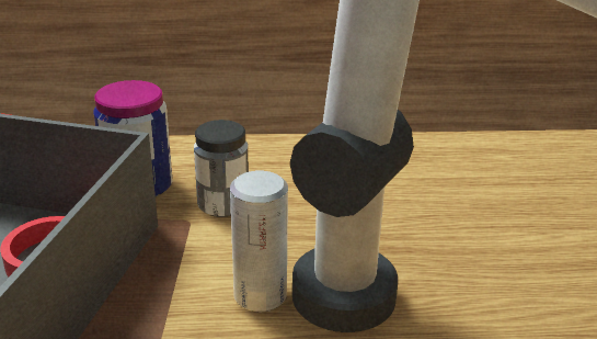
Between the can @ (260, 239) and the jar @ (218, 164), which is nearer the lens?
can
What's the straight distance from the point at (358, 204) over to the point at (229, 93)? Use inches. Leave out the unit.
25.1
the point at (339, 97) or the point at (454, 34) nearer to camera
point at (339, 97)
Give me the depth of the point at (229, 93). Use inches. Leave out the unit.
47.1
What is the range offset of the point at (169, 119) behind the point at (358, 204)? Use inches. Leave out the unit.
24.1
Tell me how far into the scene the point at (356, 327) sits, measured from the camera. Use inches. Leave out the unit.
26.4
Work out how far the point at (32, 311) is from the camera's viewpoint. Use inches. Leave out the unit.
22.8
